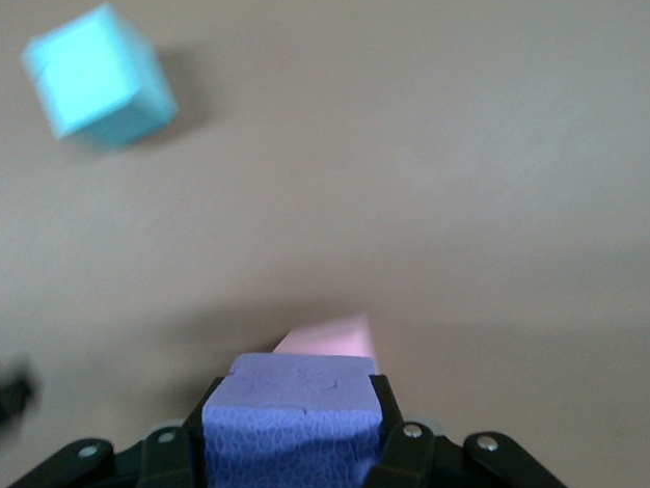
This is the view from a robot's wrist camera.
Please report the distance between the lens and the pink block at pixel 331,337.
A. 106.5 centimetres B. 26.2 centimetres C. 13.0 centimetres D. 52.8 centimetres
B.
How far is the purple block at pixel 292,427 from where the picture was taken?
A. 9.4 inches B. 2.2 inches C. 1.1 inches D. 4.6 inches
D.
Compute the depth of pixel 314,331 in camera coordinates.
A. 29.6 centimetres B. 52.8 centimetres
A.
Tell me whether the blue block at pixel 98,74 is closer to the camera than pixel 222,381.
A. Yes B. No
B.
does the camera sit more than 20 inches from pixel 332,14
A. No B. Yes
A.
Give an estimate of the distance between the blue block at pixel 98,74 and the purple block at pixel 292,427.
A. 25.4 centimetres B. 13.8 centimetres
A.
